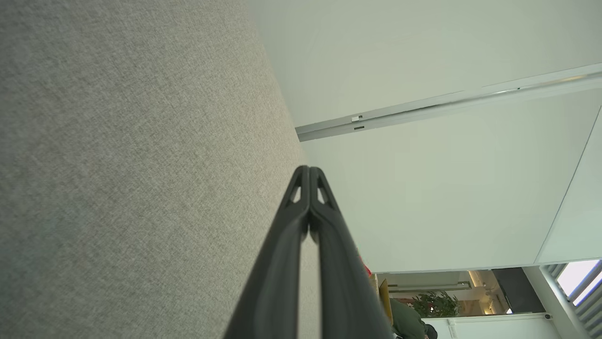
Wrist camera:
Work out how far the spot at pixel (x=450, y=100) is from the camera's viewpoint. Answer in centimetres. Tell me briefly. Depth: 65.3 cm.
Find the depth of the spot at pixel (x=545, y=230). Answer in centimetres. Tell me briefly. Approximately 88.8 cm.
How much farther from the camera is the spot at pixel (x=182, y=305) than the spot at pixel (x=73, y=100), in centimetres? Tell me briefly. by 4.6 cm
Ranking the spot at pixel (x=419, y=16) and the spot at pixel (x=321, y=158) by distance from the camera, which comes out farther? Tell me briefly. The spot at pixel (x=321, y=158) is the farther one.
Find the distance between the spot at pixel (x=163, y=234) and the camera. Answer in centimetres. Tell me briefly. The camera is 15.0 cm from the spot at pixel (x=163, y=234).
